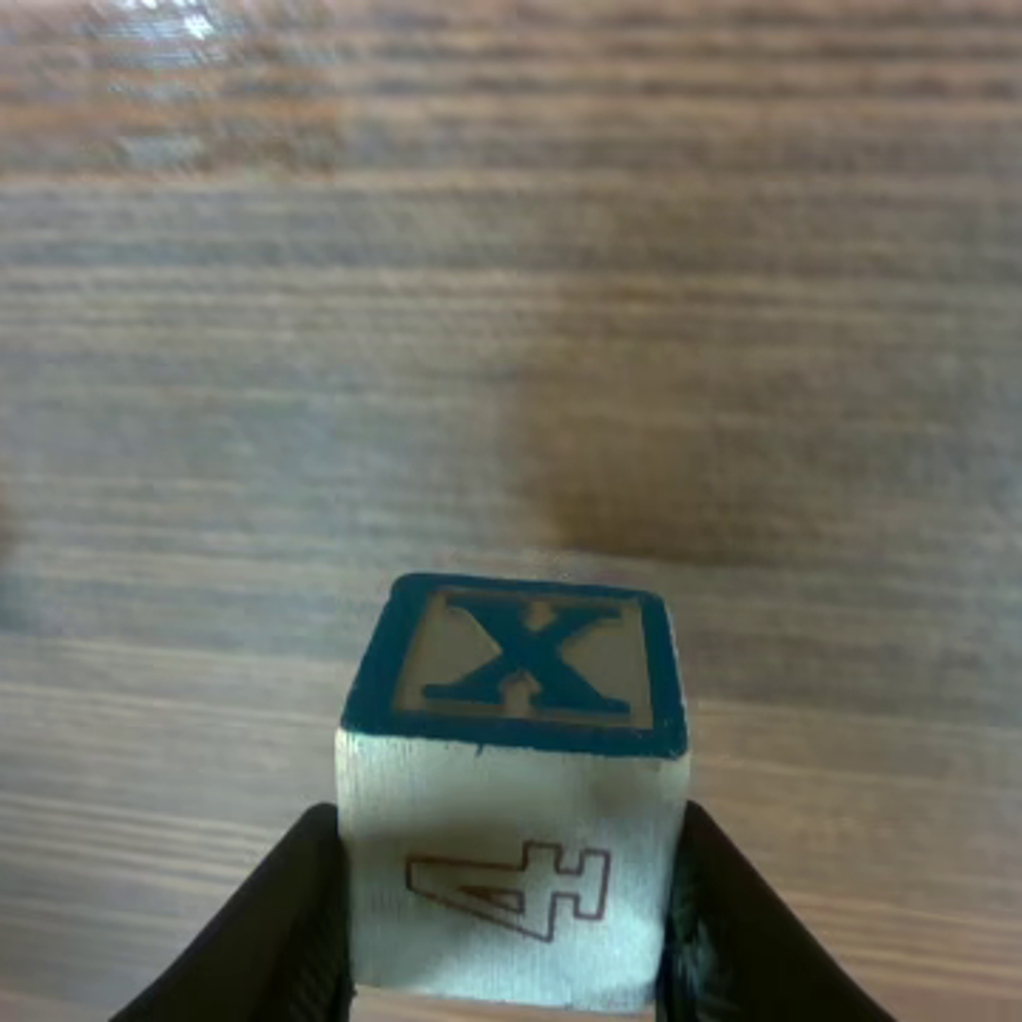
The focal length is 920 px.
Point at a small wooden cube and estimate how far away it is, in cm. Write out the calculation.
Position in the image: (512, 765)
Edges: (338, 780), (681, 804)
Size in the image = √((681 − 338)² + (804 − 780)²) = 344 px
Actual size ≈ 2.9 cm
Depth = focal length × actual size / size in the image = 920 × 2.9 / 344 = 7.8 cm
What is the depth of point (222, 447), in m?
0.121
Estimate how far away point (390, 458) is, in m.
0.118
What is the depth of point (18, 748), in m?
0.173
